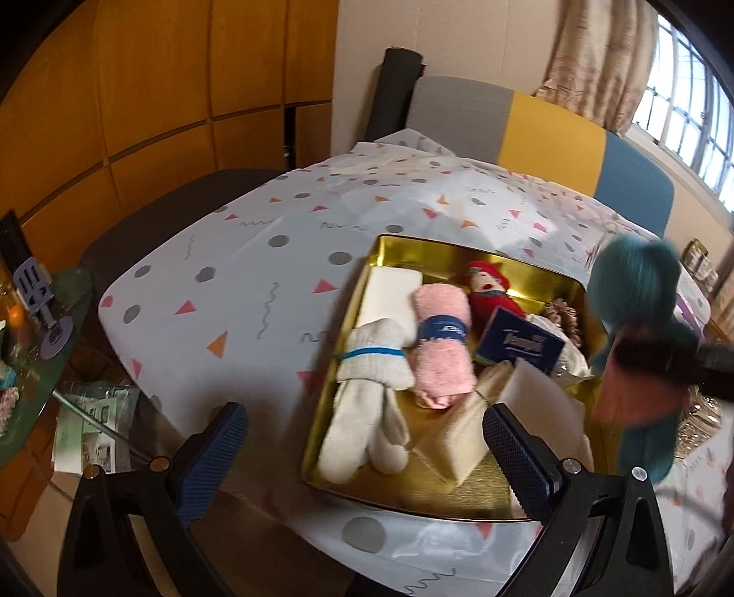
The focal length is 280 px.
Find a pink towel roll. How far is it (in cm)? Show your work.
Pixel: (442, 348)
Edge pixels: (414, 348), (466, 344)
Apparent span = √((466 - 414)² + (348 - 344)²) = 52 px
Real span ≈ 4.3 cm
Depth = focal length × real span / apparent span = 280 × 4.3 / 52 = 23.2 cm
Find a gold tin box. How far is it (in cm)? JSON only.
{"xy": [482, 500], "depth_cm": 16.5}
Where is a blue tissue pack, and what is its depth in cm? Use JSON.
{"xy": [518, 346], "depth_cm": 21.5}
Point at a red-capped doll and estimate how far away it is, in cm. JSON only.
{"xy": [488, 289], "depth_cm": 26.7}
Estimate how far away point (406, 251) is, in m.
0.332
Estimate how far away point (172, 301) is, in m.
0.295
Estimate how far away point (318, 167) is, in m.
0.682
